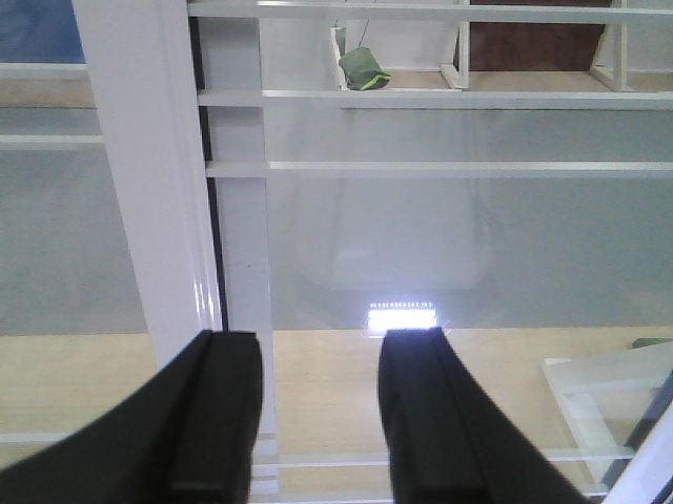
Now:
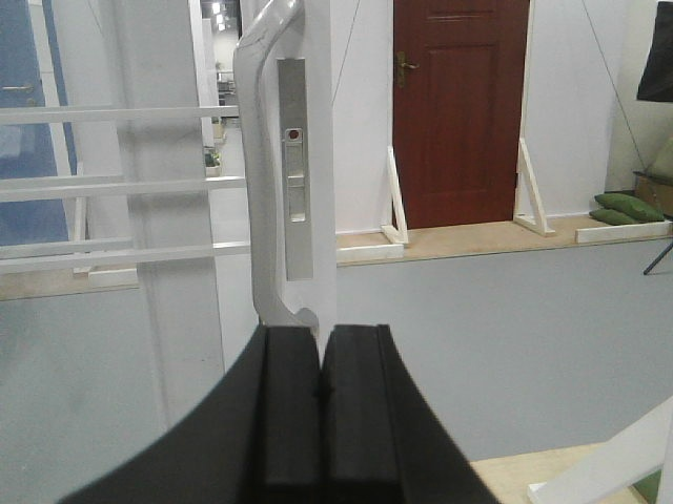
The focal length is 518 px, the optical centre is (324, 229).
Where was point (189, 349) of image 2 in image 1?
[235, 263]
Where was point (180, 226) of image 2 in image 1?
[228, 140]
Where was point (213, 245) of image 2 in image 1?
[265, 163]
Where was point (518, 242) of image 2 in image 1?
[590, 98]
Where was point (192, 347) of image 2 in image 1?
[238, 261]
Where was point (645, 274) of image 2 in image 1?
out of view
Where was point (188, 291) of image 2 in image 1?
[235, 209]
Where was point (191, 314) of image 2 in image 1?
[238, 231]
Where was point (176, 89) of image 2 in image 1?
out of view
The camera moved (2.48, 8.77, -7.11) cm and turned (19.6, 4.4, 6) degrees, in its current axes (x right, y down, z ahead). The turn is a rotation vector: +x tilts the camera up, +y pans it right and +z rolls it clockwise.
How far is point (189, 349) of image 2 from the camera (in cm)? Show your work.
Match in image 1: (235, 263)
Lens distortion: small
With the camera's turn undone = (235, 263) rotated by (-19.6, -4.4, -6) degrees = (197, 468)
Shift in y = 468 - 349 = 119 px
Pixels from centre = 468 - 229 = 239 px
Depth = (focal length * move down - pixels from centre * move ahead) / shift = (518 * 8.77 - 239 * (-7.11)) / 119 = (4542.86 - (-1699.29)) / 119 = 6242.15 / 119 = 52.5 cm
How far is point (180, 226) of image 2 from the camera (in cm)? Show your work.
Match in image 1: (228, 140)
Lens distortion: small
With the camera's turn undone = (228, 140) rotated by (-19.6, -4.4, -6) degrees = (186, 332)
Shift in y = 332 - 226 = 106 px
Pixels from centre = 332 - 229 = 103 px
Depth = (focal length * move down - pixels from centre * move ahead) / shift = (518 * 8.77 - 103 * (-7.11)) / 106 = (4542.86 - (-732.33)) / 106 = 5275.19 / 106 = 49.8 cm
